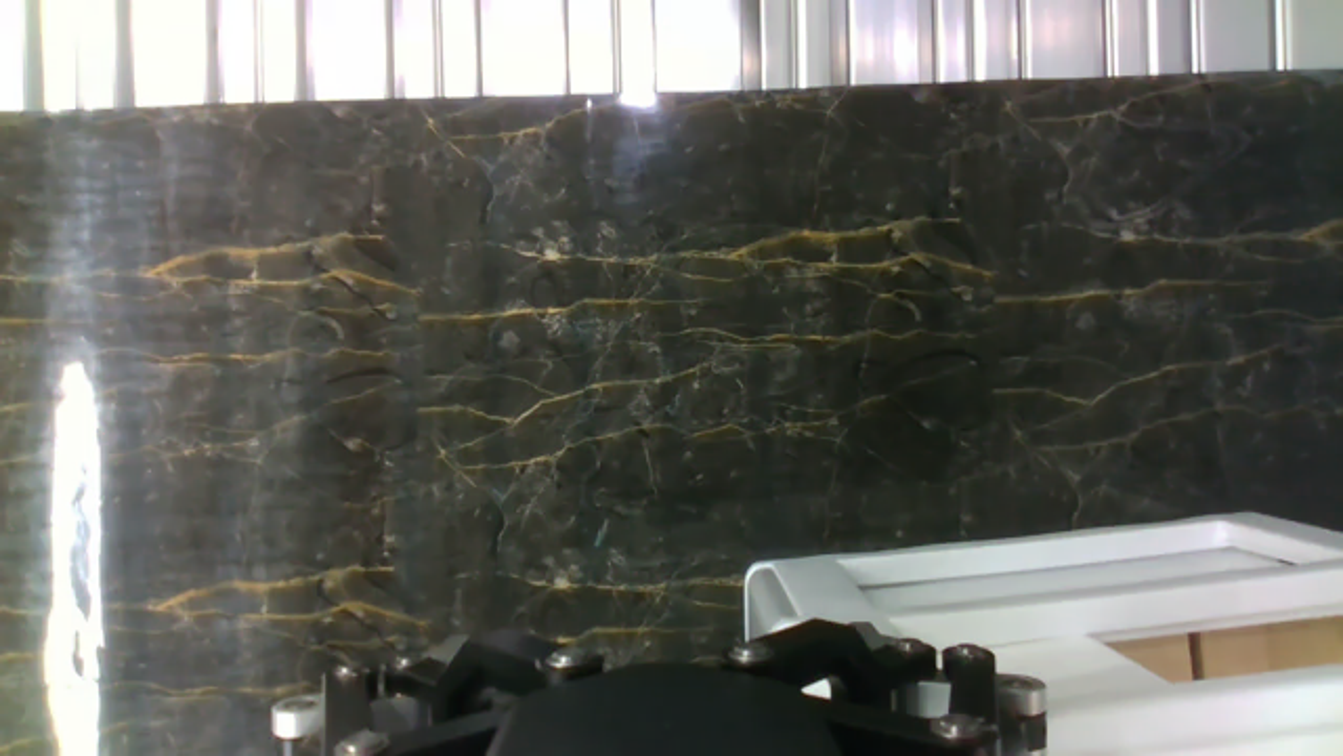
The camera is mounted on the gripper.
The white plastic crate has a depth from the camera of 12.7 inches.
